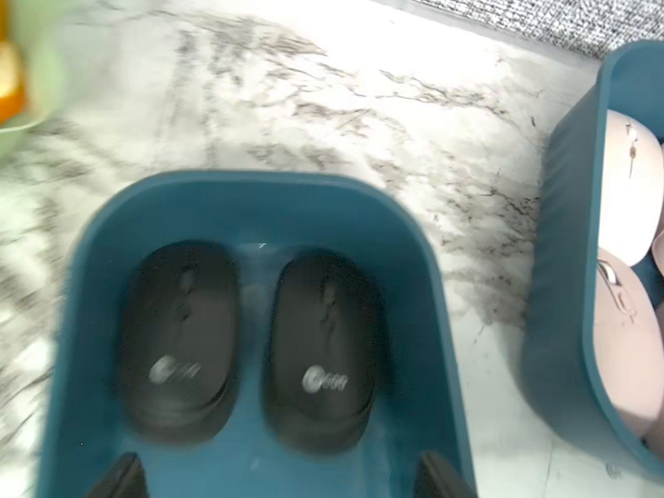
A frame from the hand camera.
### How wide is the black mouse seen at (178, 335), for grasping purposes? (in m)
0.053 m

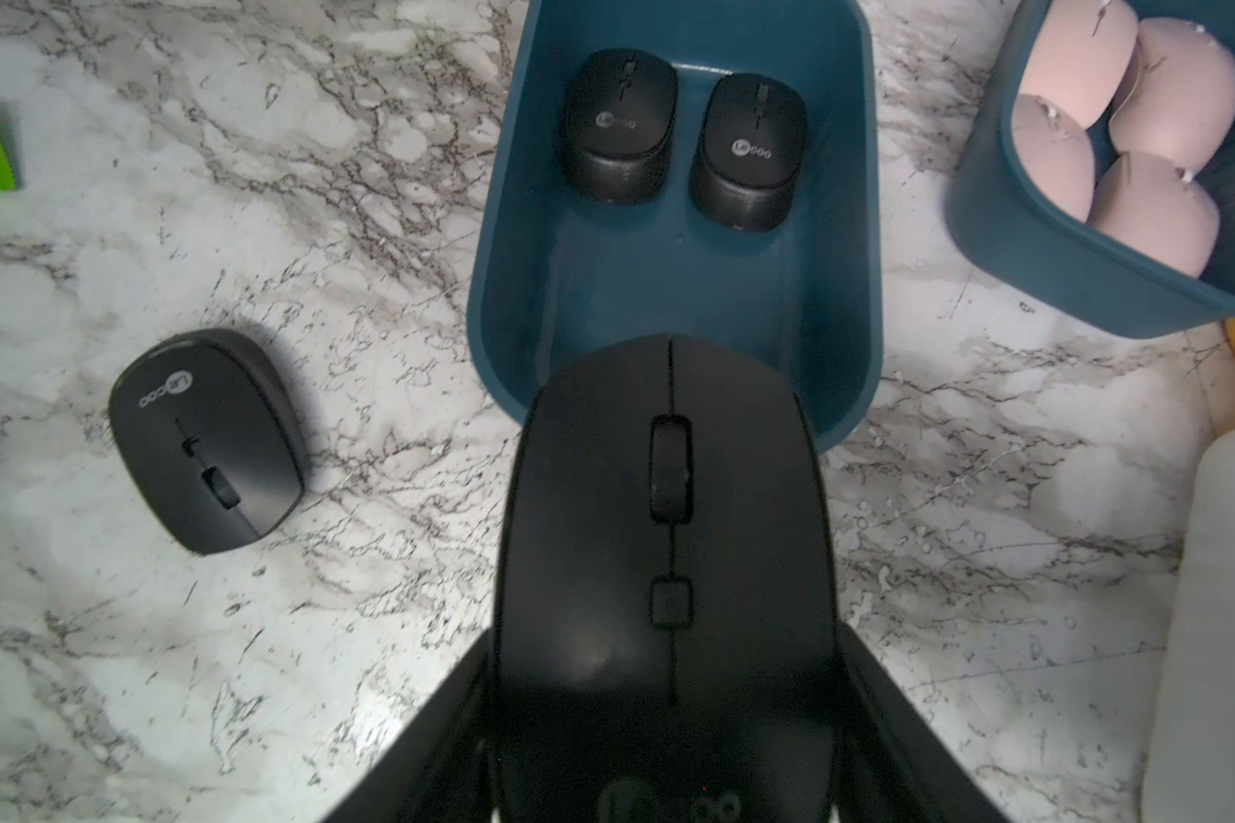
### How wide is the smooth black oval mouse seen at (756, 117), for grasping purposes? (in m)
0.055 m

